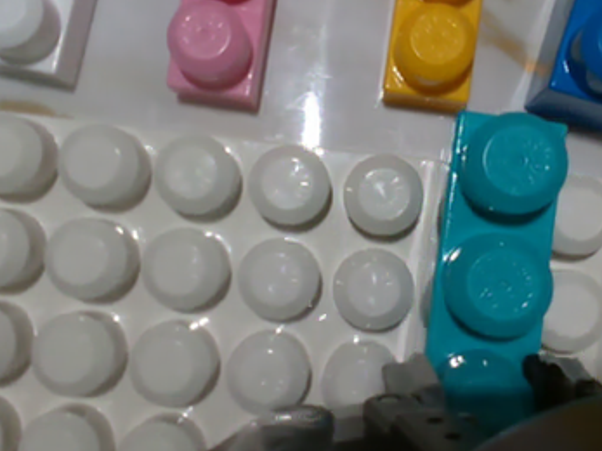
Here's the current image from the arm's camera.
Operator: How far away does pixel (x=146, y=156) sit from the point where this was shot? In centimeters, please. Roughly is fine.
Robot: Its depth is about 27 centimeters.
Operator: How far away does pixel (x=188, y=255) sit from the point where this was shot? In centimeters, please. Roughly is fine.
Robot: Its depth is about 26 centimeters.
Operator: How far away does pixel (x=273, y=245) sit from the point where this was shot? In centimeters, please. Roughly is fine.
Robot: Its depth is about 26 centimeters.
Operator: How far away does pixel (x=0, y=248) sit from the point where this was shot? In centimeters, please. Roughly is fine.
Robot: Its depth is about 26 centimeters.
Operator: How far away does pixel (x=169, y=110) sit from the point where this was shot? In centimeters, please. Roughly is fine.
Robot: Its depth is about 30 centimeters.
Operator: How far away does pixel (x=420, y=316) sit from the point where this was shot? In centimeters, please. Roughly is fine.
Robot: Its depth is about 26 centimeters.
